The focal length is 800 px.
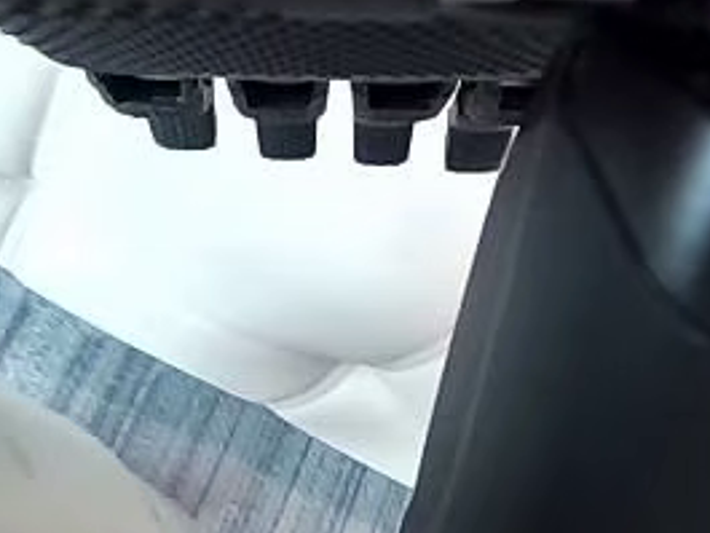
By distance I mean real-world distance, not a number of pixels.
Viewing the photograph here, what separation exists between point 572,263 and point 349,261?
230 millimetres

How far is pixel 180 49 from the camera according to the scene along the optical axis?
71 millimetres

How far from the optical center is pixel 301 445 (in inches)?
24.57

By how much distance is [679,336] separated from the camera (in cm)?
5.1

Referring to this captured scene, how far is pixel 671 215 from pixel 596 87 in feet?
0.038

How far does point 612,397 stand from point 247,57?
0.042 metres

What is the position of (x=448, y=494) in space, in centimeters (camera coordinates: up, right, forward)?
(-2.0, 0.8, 6.9)

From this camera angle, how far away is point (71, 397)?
56.6cm

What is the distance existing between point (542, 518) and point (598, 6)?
37mm

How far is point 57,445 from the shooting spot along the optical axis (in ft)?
0.476

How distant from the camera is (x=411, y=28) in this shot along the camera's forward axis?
6.2cm

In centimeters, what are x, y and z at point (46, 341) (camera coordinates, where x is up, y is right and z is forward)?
(-5.4, -22.0, 57.1)

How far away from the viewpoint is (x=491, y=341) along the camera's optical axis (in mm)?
65

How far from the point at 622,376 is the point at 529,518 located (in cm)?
1.5

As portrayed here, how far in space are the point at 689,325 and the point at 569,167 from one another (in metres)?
0.014

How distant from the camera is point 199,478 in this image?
0.589m

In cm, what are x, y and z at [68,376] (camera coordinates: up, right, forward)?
(-7.8, -20.4, 57.0)

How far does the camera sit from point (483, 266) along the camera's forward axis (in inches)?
2.66
